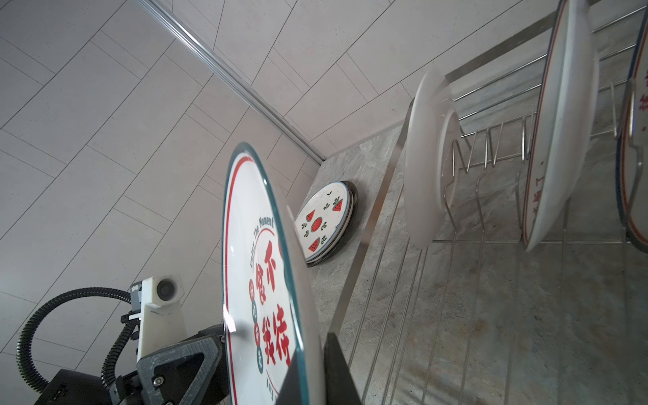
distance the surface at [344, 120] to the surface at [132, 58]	59.3 cm
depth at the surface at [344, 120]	67.6 cm
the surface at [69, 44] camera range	55.2 cm
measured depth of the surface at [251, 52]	62.2 cm
